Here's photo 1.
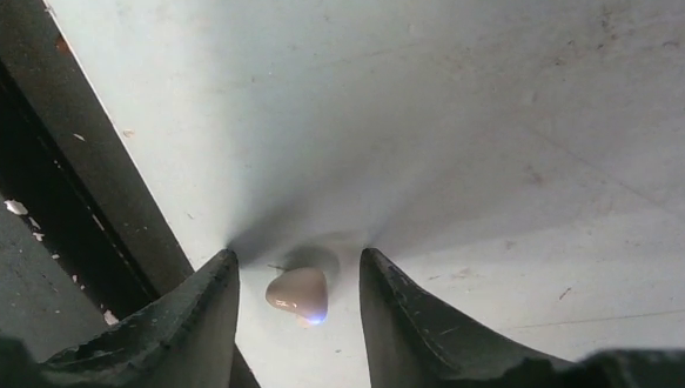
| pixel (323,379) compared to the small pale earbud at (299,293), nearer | the small pale earbud at (299,293) |
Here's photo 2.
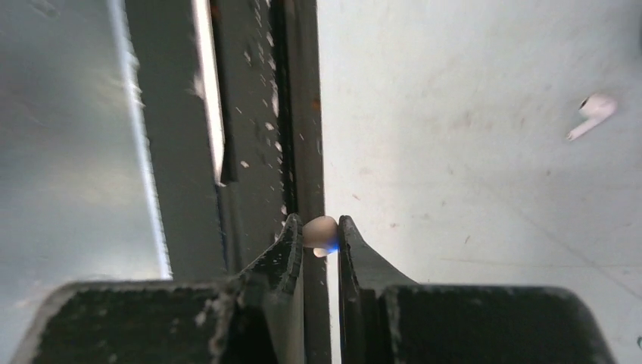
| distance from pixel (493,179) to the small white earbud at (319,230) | 0.170 metres |
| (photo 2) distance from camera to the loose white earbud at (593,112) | 0.214 metres |
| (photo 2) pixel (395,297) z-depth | 0.040 metres |
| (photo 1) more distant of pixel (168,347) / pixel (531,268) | pixel (531,268) |
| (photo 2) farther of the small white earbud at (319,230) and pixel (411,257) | pixel (411,257) |
